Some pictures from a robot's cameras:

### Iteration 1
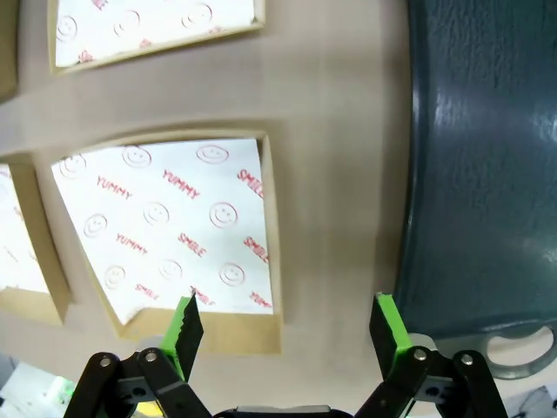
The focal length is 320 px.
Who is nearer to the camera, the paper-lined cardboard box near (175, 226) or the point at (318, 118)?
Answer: point at (318, 118)
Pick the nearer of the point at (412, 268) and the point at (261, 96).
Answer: point at (261, 96)

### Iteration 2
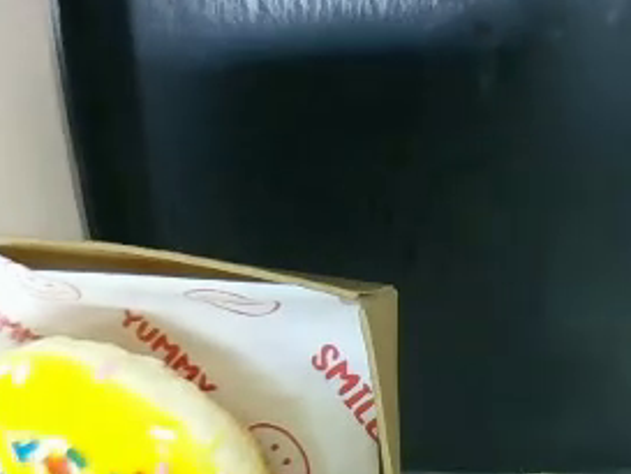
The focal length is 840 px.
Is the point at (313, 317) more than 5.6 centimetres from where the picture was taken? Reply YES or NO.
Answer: YES
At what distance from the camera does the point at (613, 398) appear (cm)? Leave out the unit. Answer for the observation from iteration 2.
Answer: 31
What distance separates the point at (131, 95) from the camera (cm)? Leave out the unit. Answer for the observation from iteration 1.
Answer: 17

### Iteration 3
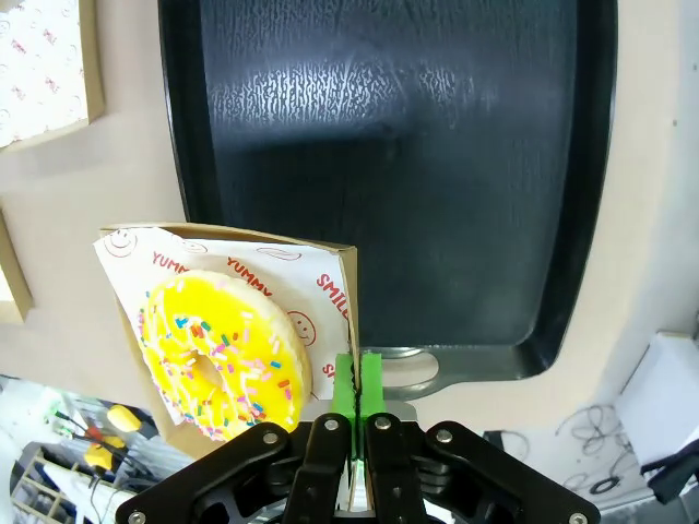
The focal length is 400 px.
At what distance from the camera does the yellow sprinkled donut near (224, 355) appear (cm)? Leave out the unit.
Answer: 15
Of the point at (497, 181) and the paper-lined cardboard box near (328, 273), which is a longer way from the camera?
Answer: point at (497, 181)
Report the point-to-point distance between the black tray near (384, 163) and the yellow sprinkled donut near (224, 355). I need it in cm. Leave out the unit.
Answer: 17
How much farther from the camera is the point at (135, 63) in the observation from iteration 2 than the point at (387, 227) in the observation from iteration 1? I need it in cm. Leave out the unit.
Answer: 10

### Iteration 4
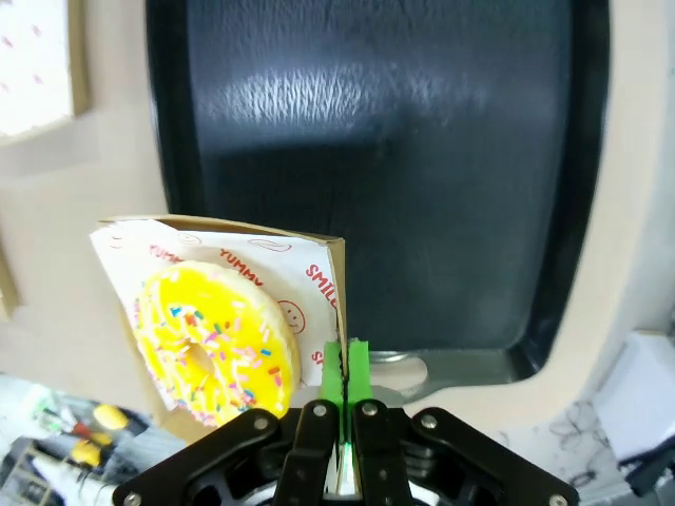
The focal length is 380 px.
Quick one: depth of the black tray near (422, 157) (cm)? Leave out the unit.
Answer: 23
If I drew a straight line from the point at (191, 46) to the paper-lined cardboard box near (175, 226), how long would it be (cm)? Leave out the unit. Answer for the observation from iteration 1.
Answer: 11
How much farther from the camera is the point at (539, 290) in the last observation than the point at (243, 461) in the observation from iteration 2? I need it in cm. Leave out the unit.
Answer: 13
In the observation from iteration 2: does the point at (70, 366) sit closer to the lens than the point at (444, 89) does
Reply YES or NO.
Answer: YES
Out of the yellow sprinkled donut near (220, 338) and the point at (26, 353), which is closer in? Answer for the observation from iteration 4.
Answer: yellow sprinkled donut near (220, 338)
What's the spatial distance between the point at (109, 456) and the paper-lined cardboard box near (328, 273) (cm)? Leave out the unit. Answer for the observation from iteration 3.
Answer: 86
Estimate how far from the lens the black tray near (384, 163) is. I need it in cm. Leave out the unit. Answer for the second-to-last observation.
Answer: 25
